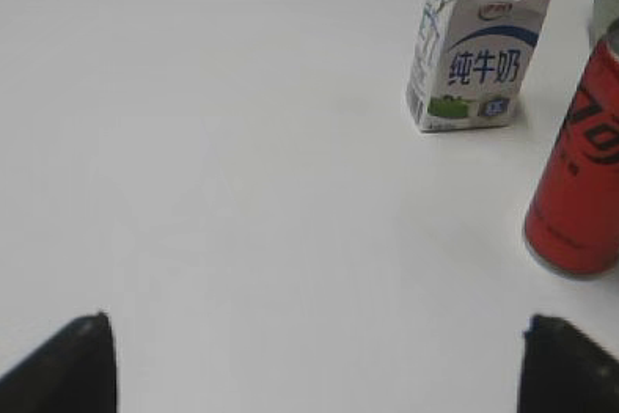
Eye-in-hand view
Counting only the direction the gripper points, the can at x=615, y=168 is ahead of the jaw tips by 10 inches.
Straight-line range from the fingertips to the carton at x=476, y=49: 14 inches.
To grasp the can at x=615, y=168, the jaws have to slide right.
